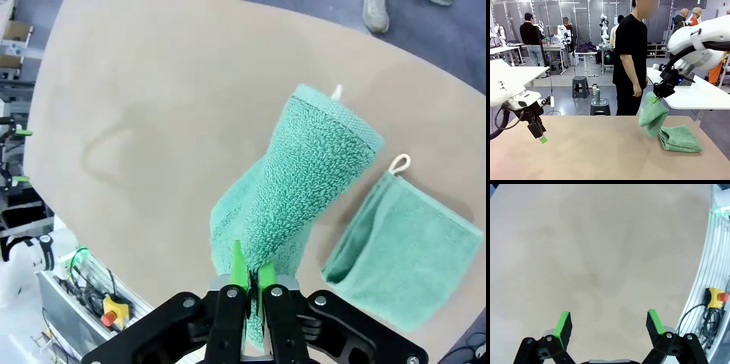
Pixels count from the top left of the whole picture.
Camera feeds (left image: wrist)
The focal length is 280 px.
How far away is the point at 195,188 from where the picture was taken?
0.442 m

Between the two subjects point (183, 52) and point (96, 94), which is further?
point (96, 94)

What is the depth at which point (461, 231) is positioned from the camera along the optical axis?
0.260m

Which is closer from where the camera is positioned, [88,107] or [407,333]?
[407,333]

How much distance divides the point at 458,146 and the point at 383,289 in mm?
212

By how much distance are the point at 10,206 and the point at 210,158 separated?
2.465m

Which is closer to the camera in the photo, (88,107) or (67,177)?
(88,107)

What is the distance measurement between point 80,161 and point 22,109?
4.262ft

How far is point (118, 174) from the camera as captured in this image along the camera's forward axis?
1.680 feet

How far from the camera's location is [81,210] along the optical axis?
588mm

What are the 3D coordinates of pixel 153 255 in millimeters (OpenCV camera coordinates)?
(-176, 132, 502)

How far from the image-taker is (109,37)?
489 mm

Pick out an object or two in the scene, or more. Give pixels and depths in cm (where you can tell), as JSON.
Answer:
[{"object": "flat towel", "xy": [403, 257], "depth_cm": 29.9}, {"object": "held towel", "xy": [292, 205]}]

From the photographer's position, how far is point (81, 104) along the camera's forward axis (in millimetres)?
545

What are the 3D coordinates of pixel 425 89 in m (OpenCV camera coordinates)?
(0.236, -0.128, 0.290)

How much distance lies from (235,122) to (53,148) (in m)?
0.549

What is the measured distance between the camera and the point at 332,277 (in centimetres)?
32.8

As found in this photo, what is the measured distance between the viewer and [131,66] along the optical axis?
1.539 ft
